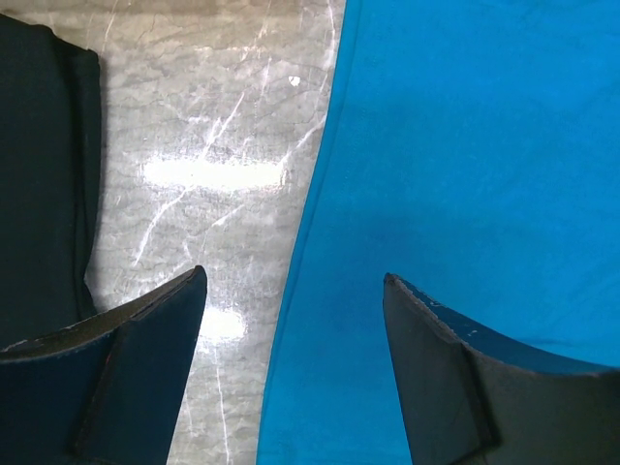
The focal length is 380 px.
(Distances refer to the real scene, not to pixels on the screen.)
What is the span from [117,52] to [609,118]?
0.328 meters

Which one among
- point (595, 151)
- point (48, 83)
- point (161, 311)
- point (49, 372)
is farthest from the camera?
point (595, 151)

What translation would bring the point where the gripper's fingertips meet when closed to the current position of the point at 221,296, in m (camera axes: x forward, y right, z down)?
(0.103, -0.052, 0.024)

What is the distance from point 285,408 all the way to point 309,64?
9.08 inches

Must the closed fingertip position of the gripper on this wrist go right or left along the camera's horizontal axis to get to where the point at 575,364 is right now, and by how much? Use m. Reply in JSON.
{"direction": "right", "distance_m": 0.054}

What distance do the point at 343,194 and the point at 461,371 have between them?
0.185 m

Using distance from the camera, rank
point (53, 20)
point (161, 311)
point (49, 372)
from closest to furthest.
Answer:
point (49, 372), point (161, 311), point (53, 20)

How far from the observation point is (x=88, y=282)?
0.247m

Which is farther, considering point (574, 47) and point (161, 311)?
point (574, 47)

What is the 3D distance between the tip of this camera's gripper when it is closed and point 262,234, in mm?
106

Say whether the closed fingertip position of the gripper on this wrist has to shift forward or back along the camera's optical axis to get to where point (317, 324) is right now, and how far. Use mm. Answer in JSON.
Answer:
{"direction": "forward", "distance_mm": 107}

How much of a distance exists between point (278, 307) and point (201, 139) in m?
0.121

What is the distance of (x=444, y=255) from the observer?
25.7 centimetres

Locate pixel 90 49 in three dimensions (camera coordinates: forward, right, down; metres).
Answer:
(0.229, -0.133, -0.113)

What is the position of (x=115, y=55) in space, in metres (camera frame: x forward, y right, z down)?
(0.237, -0.122, -0.113)

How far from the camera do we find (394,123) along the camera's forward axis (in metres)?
0.249

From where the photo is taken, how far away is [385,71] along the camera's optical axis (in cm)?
24.6

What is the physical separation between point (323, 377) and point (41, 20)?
0.953 ft

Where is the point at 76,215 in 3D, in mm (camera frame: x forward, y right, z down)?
(226, -140, -12)

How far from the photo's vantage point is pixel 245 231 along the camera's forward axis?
0.820ft

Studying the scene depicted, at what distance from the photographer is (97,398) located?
75 millimetres

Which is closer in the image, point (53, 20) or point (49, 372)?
point (49, 372)

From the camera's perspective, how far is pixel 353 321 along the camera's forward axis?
0.846 feet

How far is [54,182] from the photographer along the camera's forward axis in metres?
0.217

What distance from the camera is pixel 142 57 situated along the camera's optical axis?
0.238m

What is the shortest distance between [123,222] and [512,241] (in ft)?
0.857

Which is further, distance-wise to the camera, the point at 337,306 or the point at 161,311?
the point at 337,306
